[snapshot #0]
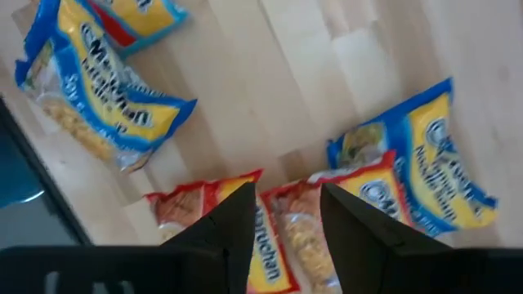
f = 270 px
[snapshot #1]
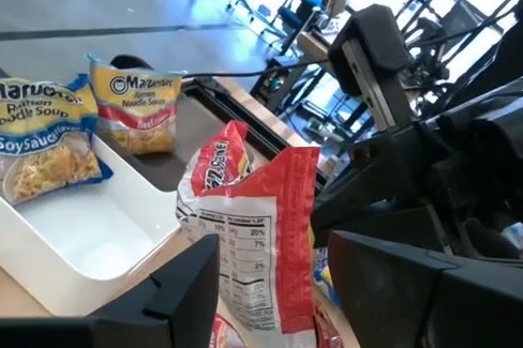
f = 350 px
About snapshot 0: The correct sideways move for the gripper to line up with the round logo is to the right.
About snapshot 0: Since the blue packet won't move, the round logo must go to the left in the image to meet it.
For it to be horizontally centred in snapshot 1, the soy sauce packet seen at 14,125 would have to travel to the right.
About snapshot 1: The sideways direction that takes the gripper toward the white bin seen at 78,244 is left.
